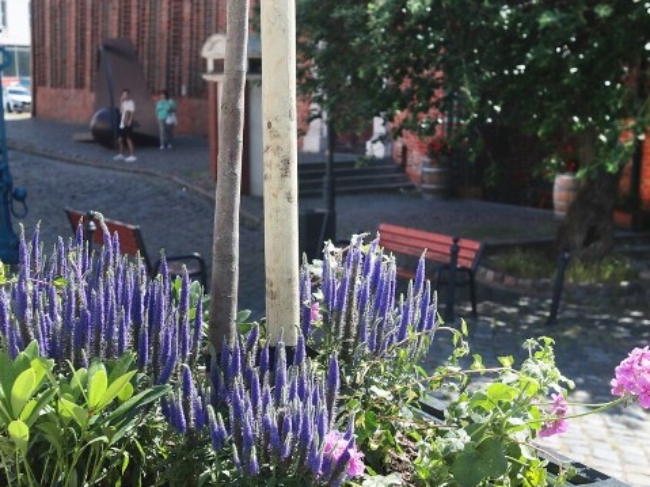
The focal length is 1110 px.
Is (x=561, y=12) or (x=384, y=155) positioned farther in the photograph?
(x=384, y=155)

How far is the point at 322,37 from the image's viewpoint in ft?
42.0

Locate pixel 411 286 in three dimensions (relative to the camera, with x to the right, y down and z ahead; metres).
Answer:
(0.26, 0.13, 3.28)

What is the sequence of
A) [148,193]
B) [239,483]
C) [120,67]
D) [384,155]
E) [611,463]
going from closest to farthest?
[239,483] < [611,463] < [148,193] < [384,155] < [120,67]

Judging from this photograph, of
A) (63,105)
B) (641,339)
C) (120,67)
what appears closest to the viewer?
(641,339)

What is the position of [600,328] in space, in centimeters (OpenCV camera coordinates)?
(268, 83, 1083)

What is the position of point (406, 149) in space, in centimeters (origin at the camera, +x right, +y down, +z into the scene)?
(166, -191, 2275)

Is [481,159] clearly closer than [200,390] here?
No

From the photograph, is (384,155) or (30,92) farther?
(30,92)

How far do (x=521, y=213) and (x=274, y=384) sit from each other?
16.8 m

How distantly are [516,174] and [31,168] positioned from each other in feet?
35.0

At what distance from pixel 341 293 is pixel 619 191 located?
14.5 metres

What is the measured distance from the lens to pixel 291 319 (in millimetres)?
3082

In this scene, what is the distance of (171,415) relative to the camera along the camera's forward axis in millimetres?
2541

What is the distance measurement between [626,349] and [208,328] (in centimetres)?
738

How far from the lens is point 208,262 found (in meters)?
13.3

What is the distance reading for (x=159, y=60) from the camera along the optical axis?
117 ft

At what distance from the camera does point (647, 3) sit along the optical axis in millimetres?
10686

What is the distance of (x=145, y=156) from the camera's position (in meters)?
26.1

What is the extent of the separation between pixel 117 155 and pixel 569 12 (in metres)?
16.8

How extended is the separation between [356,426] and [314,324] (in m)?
0.45

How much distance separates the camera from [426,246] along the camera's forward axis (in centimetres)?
1172

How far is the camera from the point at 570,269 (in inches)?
510
